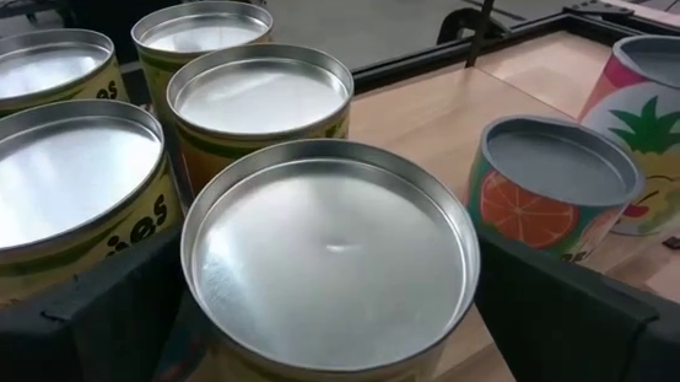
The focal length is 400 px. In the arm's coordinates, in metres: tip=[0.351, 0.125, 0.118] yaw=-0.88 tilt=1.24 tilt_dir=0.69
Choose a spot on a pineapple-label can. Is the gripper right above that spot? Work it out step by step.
Pineapple-label can: pixel (645, 102)
Spot straight below the gripper: (327, 241)
Error right in the picture ≈ 0.150 m
Error up in the picture ≈ 0.085 m
Picture right, in the arm's axes = (cos(yaw), sin(yaw)) = (cos(-0.88), sin(-0.88)) = (0.637, -0.771)
Picture up, in the arm's axes = (-sin(yaw), cos(yaw)) = (0.771, 0.637)
Move = error right · picture right + error up · picture up = 0.150 · (0.637, -0.771) + 0.085 · (0.771, 0.637) = (0.161, -0.062) m
Target = tip + move = (0.351, 0.125) + (0.161, -0.062) = (0.512, 0.063) m
Length of the move = √(0.161² + (-0.062)²) = 0.173 m
Lined up (within 0.02 m)? 0.173 ≥ 0.02, so no
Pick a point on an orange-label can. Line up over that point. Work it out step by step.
Orange-label can: pixel (559, 175)
Spot straight below the gripper: (327, 241)
Error right in the picture ≈ 0.110 m
Error up in the picture ≈ 0.064 m
Picture right, in the arm's axes = (cos(yaw), sin(yaw)) = (cos(-0.88), sin(-0.88)) = (0.637, -0.771)
Picture up, in the arm's axes = (-sin(yaw), cos(yaw)) = (0.771, 0.637)
Move = error right · picture right + error up · picture up = 0.110 · (0.637, -0.771) + 0.064 · (0.771, 0.637) = (0.119, -0.044) m
Target = tip + move = (0.351, 0.125) + (0.119, -0.044) = (0.470, 0.081) m
Length of the move = √(0.119² + (-0.044)²) = 0.127 m
Lined up before the move (within 0.02 m)? 0.127 ≥ 0.02, so no
